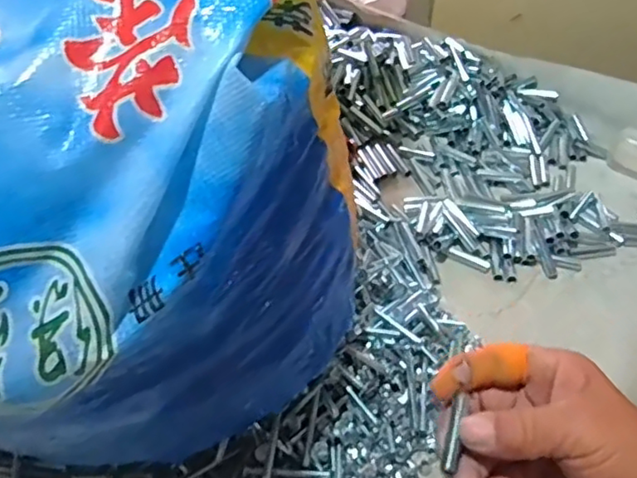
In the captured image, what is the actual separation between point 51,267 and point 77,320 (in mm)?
24

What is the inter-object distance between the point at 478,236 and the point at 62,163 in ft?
1.334

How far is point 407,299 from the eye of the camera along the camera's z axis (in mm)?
460

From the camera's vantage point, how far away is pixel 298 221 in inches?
11.94

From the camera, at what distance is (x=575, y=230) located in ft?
1.771

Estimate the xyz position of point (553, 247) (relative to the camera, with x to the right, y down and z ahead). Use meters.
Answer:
(0.215, 0.007, 0.530)

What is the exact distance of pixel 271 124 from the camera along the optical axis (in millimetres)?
241

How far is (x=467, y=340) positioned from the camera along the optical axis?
48.3 centimetres

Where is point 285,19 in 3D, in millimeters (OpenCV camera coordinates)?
(-15, -108, 282)

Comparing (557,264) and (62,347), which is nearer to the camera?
(62,347)

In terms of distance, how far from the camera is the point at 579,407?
0.335 m

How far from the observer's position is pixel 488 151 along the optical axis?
629 millimetres

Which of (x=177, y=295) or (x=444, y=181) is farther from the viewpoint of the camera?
(x=444, y=181)

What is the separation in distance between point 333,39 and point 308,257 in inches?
19.58

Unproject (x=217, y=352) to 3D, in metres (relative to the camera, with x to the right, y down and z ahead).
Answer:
(-0.045, 0.051, 0.289)

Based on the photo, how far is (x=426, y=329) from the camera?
46.7cm

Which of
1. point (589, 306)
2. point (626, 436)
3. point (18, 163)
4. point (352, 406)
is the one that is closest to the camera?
point (18, 163)

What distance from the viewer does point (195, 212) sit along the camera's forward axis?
0.771 ft

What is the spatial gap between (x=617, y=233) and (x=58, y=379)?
1.623 feet

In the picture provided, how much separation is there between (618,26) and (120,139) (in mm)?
873

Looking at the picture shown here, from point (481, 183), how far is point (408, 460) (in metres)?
0.294

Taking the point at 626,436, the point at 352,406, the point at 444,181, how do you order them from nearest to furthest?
the point at 626,436 → the point at 352,406 → the point at 444,181
